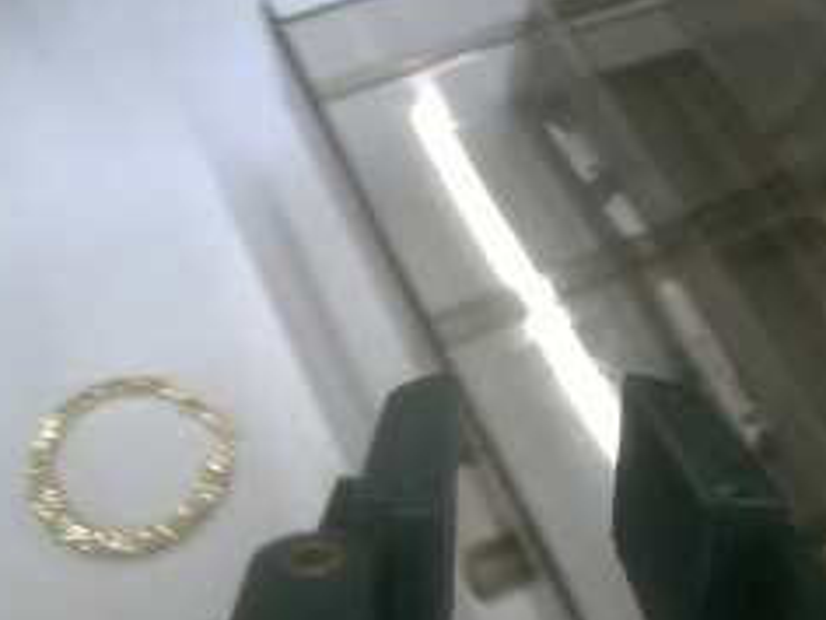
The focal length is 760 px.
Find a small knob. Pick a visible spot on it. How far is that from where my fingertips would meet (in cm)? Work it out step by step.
Where the fingertips would meet: pixel (531, 430), depth ≈ 11.2 cm
Small knob: pixel (495, 562), depth ≈ 13.7 cm
Forward = object depth - fingertip depth = 13.7 - 11.2 = 2.5 cm
Right of the fingertips ≈ -0.4 cm
Down from the fingertips ≈ 2.5 cm
Straight-line distance = √(forward² + right² + down²) = √(2.5² + (-0.4)² + 2.5²) = 3.6 cm
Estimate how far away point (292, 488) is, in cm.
18.3
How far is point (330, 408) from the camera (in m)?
0.192
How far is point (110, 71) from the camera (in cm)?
22.1
